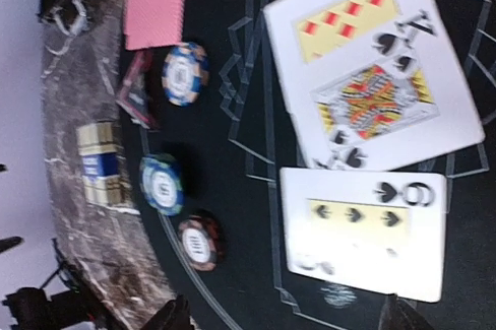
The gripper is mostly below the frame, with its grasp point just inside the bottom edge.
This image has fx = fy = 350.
Prompt: Camera-to-dealt card near (363, 229) range?
Response: 6.5 inches

Prompt: Determine the left-right offset of the dealt card near (363, 229) from the fingertips.
Response: right by 1.5 inches

